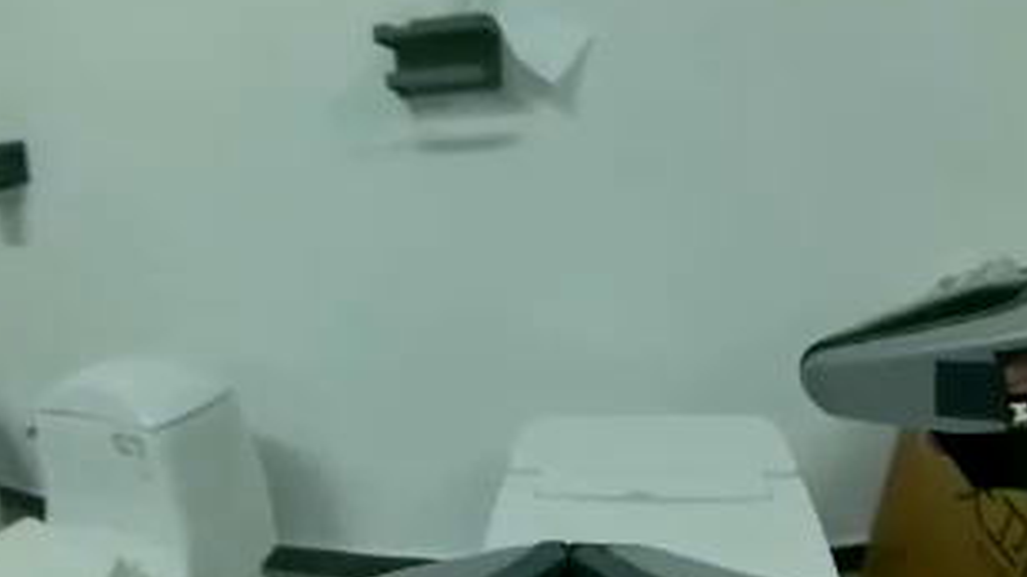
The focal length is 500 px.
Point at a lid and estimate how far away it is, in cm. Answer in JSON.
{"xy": [645, 475], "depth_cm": 64.1}
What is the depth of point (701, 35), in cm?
68.0
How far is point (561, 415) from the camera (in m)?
0.874
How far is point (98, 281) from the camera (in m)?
0.848
